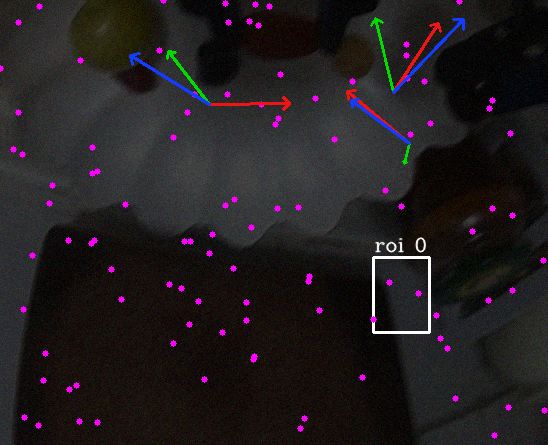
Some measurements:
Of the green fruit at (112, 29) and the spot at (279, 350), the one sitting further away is the spot at (279, 350).
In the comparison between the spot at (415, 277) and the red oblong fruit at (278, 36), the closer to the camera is the red oblong fruit at (278, 36).
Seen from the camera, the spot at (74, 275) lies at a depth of 200 mm.
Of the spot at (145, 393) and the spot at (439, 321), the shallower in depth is the spot at (145, 393).
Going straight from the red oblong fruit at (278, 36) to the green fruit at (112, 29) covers 97 mm.
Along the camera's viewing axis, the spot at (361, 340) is 271 mm out.
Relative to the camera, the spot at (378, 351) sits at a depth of 272 mm.
